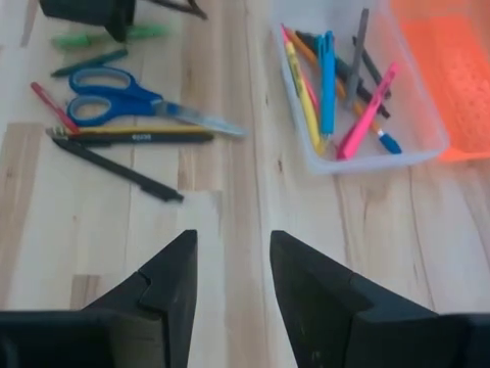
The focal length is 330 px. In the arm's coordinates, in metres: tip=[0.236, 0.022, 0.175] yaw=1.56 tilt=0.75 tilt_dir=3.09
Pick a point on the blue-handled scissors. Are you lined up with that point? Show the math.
Blue-handled scissors: pixel (128, 100)
Where the gripper would land, going straight down: (206, 291)
Gap right in the image ~ -0.082 m
Gap up in the image ~ 0.191 m
Image right, in the arm's axes = (cos(yaw), sin(yaw)) = (cos(1.56), sin(1.56)) = (0.011, 1.000)
Image up, in the arm's axes = (-sin(yaw), cos(yaw)) = (-1.000, 0.011)
Move = gap right * image right + gap up * image up = -0.082 * (0.011, 1.000) + 0.191 * (-1.000, 0.011) = (-0.192, -0.080) m
Target = tip + move = (0.236, 0.022) + (-0.192, -0.080) = (0.044, -0.058) m
Distance to move = sqrt((-0.192)**2 + (-0.080)**2) = 0.208 m
Lined up (within 0.02 m)? 0.208 >= 0.02, so no
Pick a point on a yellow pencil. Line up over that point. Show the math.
Yellow pencil: pixel (296, 71)
Where the gripper would land, going straight down: (206, 291)
Gap right in the image ~ 0.097 m
Gap up in the image ~ 0.226 m
Image right, in the arm's axes = (cos(yaw), sin(yaw)) = (cos(1.56), sin(1.56)) = (0.011, 1.000)
Image up, in the arm's axes = (-sin(yaw), cos(yaw)) = (-1.000, 0.011)
Move = gap right * image right + gap up * image up = 0.097 * (0.011, 1.000) + 0.226 * (-1.000, 0.011) = (-0.225, 0.099) m
Target = tip + move = (0.236, 0.022) + (-0.225, 0.099) = (0.011, 0.121) m
Distance to move = sqrt((-0.225)**2 + 0.099**2) = 0.246 m
Lined up to begin with (within 0.02 m)? 0.246 >= 0.02, so no
